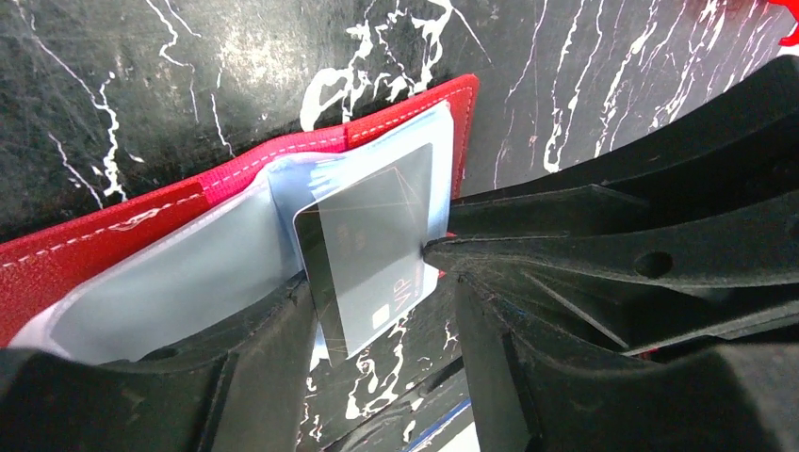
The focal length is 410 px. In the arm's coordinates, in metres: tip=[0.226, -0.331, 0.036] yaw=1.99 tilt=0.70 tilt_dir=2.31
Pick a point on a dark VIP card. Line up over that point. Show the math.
Dark VIP card: at (362, 230)
Going straight down, the gripper lands at: (379, 272)
Gap right in the image ≈ -0.006 m
Gap up in the image ≈ 0.023 m
Image right, in the arm's axes = (cos(yaw), sin(yaw)) = (cos(1.99), sin(1.99)) = (-0.407, 0.913)
Image up, in the arm's axes = (-sin(yaw), cos(yaw)) = (-0.913, -0.407)
Move = gap right × image right + gap up × image up = -0.006 × (-0.407, 0.913) + 0.023 × (-0.913, -0.407) = (-0.019, -0.015) m
Goal = tip + move = (0.226, -0.331) + (-0.019, -0.015) = (0.207, -0.346) m
Distance to move = √((-0.019)² + (-0.015)²) = 0.024 m
Lined up before moving (within 0.02 m)? 0.024 ≥ 0.02, so no
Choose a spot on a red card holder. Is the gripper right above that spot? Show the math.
Red card holder: at (59, 256)
Going straight down, the gripper lands at: (379, 272)
Gap right in the image ≈ -0.081 m
Gap up in the image ≈ 0.044 m
Image right, in the arm's axes = (cos(yaw), sin(yaw)) = (cos(1.99), sin(1.99)) = (-0.407, 0.913)
Image up, in the arm's axes = (-sin(yaw), cos(yaw)) = (-0.913, -0.407)
Move = gap right × image right + gap up × image up = -0.081 × (-0.407, 0.913) + 0.044 × (-0.913, -0.407) = (-0.007, -0.092) m
Goal = tip + move = (0.226, -0.331) + (-0.007, -0.092) = (0.219, -0.423) m
Distance to move = √((-0.007)² + (-0.092)²) = 0.092 m
Lined up (within 0.02 m)? 0.092 ≥ 0.02, so no
